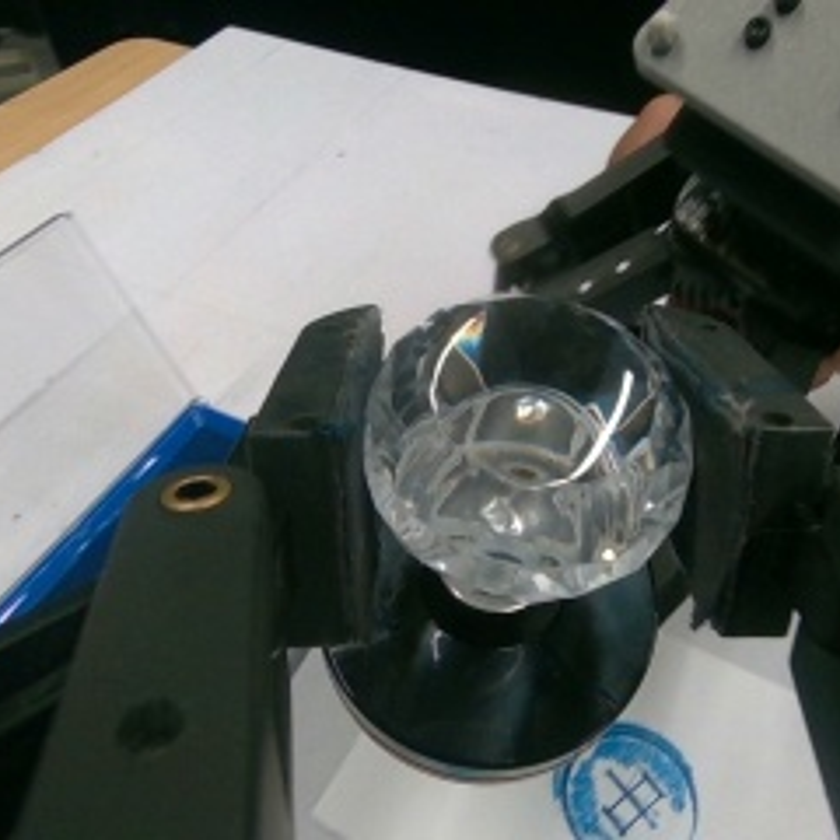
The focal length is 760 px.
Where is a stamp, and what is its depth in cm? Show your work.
Location: (624, 789)
Edges: (554, 780), (691, 780)
Apparent size = 691 - 554 = 137 px
True size ≈ 4.1 cm
Distance = focal length * true size / apparent size = 760 * 4.1 / 137 = 22.7 cm
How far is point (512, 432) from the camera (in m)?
0.090
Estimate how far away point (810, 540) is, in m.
0.081
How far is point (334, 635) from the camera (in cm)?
8.7
